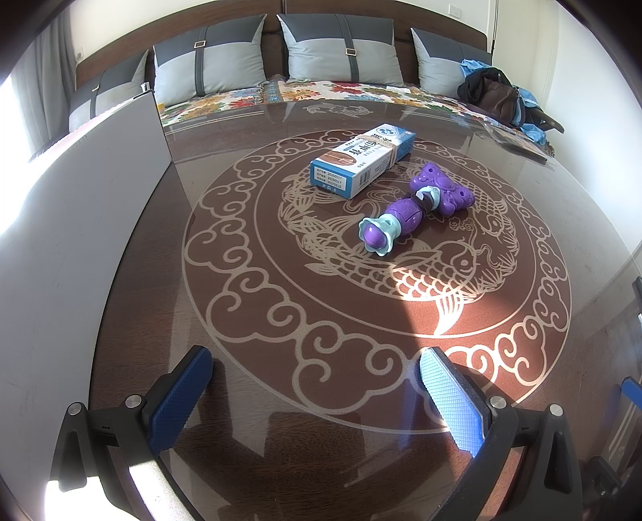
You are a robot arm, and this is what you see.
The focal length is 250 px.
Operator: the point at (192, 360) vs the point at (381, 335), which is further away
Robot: The point at (381, 335).
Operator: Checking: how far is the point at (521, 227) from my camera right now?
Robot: 7.0 inches.
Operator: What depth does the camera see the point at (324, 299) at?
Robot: 5.3 inches.
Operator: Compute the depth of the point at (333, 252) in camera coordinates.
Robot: 6.1 inches.
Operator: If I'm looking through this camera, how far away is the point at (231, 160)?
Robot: 9.1 inches.
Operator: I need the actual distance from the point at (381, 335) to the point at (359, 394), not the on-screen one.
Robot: 1.3 inches.
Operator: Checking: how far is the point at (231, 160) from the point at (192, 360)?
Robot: 8.5 inches.
